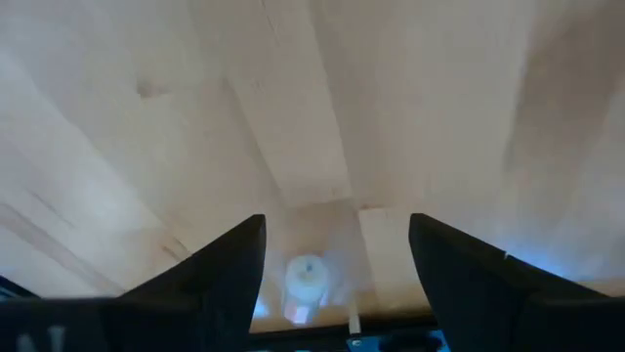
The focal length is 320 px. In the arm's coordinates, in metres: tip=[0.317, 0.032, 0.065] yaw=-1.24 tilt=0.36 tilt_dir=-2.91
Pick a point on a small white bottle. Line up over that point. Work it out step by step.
Small white bottle: at (305, 284)
Going straight down, the gripper lands at: (334, 111)
Gap right in the image ~ -0.017 m
Gap up in the image ~ -0.181 m
Image right, in the arm's axes = (cos(yaw), sin(yaw)) = (cos(-1.24), sin(-1.24)) = (0.325, -0.946)
Image up, in the arm's axes = (-sin(yaw), cos(yaw)) = (0.946, 0.325)
Move = gap right * image right + gap up * image up = -0.017 * (0.325, -0.946) + (-0.181) * (0.946, 0.325) = (-0.177, -0.043) m
Goal = tip + move = (0.317, 0.032) + (-0.177, -0.043) = (0.140, -0.011) m
Length of the move = sqrt((-0.177)**2 + (-0.043)**2) = 0.182 m
Lined up before the move (within 0.02 m)? 0.182 >= 0.02, so no
